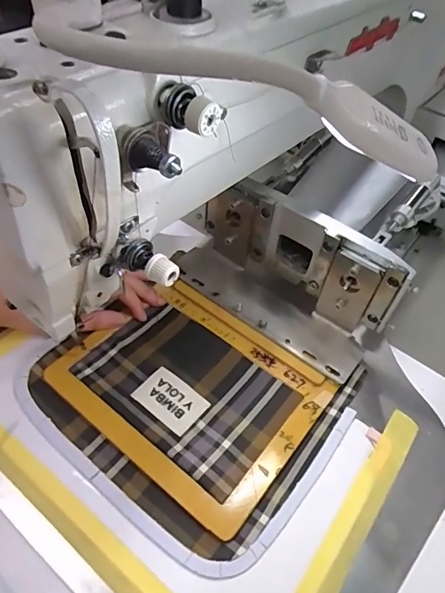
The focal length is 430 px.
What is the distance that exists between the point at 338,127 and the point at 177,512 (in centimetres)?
28.7

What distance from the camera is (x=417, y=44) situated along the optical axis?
0.497 m

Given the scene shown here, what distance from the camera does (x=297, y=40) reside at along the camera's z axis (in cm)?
32.9

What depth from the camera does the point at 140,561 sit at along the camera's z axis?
304 millimetres

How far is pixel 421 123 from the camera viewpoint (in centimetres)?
60.0

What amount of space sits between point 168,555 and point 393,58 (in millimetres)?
537

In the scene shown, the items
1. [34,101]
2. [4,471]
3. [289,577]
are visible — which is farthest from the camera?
[4,471]

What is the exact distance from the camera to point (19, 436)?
0.352 meters

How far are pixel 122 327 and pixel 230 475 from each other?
0.173 meters

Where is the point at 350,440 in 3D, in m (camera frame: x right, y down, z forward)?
(0.111, 0.124, 0.371)

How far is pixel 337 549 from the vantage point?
0.315m

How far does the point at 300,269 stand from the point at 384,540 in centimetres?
25.1

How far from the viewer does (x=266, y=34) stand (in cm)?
31.1

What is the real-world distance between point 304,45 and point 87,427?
1.167 feet

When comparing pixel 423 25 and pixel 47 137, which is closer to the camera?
pixel 47 137

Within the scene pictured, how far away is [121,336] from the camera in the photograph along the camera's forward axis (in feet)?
1.381

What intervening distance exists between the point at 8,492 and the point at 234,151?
31.0 centimetres

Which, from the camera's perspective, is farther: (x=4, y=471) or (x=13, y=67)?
(x=4, y=471)

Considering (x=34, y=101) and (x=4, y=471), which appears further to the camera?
(x=4, y=471)

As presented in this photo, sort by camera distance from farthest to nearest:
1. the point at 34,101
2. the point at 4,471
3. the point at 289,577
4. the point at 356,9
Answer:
the point at 356,9
the point at 4,471
the point at 289,577
the point at 34,101

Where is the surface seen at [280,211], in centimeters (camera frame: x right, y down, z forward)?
(5.5, -8.1, 40.9)

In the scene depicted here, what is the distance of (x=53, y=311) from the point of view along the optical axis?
0.294m

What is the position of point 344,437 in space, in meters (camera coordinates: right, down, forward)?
(0.105, 0.122, 0.372)
